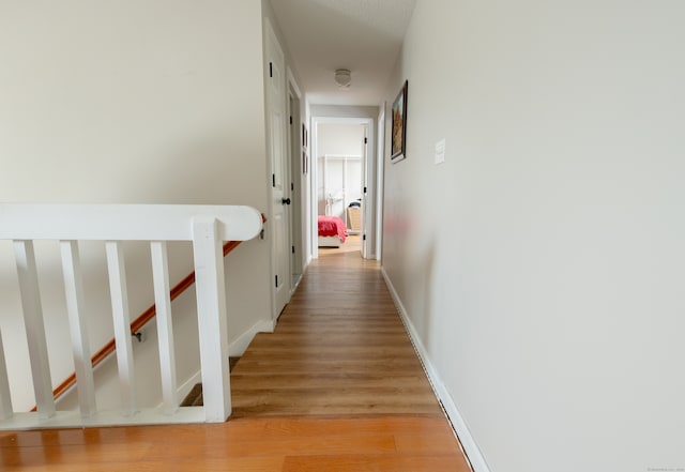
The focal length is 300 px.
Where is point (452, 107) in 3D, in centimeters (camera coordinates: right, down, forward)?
(49, -58, 133)

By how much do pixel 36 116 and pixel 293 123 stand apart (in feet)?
6.57

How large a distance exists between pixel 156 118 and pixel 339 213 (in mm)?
5663

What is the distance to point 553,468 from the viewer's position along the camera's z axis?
68 centimetres

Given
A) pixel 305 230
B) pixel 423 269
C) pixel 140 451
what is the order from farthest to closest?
1. pixel 305 230
2. pixel 423 269
3. pixel 140 451

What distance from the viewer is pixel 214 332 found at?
1122 mm

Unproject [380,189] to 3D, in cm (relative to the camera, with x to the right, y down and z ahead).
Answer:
(52, -63, 406)

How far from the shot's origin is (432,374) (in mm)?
1558

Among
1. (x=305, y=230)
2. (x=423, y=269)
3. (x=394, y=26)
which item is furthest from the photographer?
(x=305, y=230)

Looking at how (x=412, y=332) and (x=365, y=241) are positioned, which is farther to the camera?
(x=365, y=241)

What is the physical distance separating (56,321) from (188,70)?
1.92 m

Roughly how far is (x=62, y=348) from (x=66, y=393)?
0.31 meters

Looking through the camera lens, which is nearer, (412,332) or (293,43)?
(412,332)

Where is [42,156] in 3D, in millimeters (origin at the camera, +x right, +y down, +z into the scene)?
(-1942, -512, 1914)

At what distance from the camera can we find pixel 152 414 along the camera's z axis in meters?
1.17

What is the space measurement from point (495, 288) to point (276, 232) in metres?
1.77

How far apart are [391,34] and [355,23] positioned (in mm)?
337

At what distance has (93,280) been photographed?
2.01m

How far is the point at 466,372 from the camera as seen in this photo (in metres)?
1.15

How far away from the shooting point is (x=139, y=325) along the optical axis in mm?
1892

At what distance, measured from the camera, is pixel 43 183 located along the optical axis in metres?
1.93

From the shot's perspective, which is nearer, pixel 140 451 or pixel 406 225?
pixel 140 451

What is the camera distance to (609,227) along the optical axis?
537 mm
